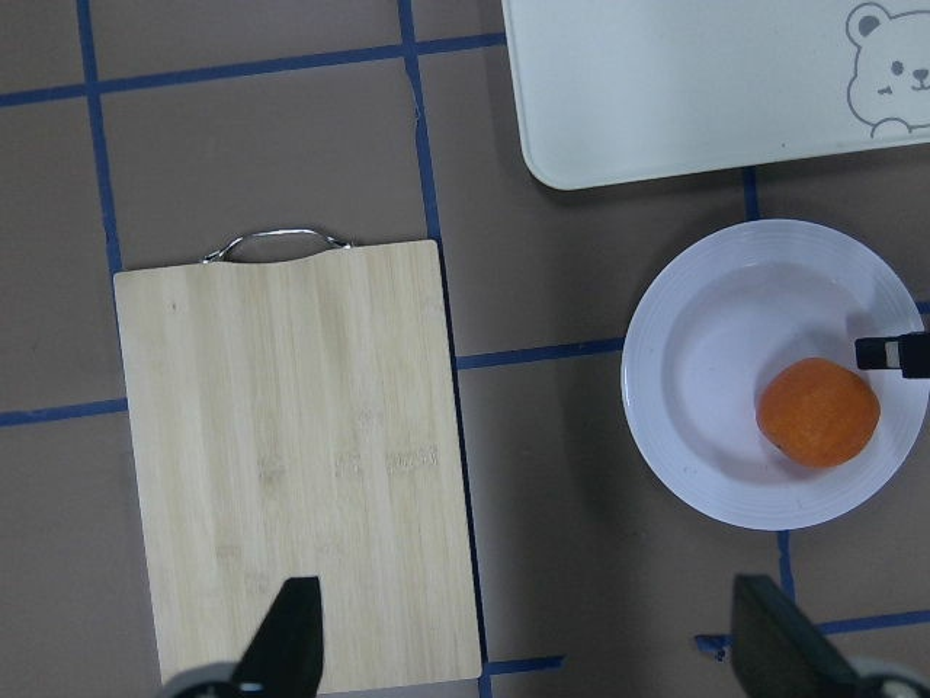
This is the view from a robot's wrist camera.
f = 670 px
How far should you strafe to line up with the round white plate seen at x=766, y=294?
Around 0.205 meters right.
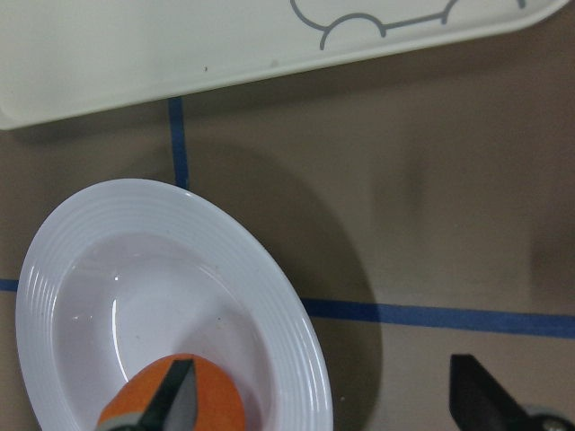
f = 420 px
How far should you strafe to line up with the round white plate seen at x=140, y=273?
Around 0.102 meters left.
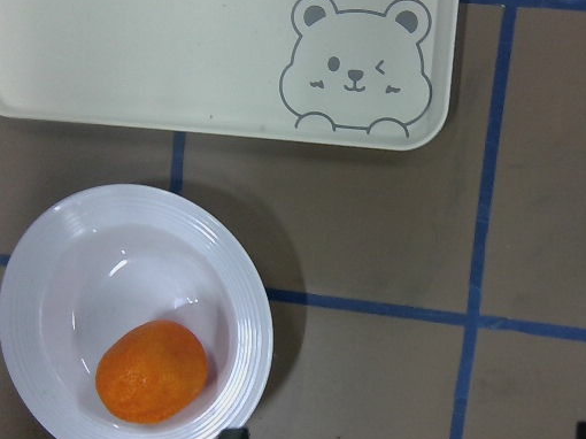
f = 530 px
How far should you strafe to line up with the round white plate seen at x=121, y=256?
Around 0.211 meters left.
